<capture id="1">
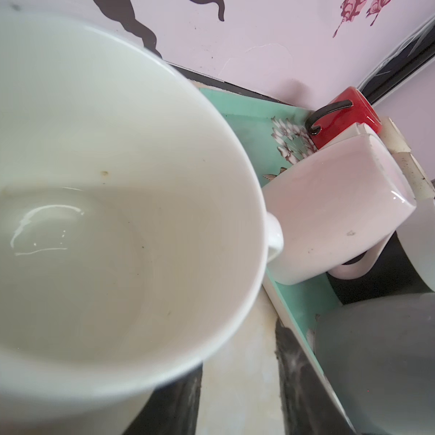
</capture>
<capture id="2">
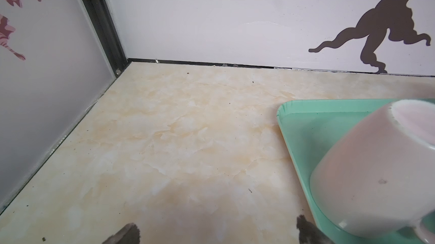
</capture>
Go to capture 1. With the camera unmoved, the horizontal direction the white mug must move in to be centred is left.
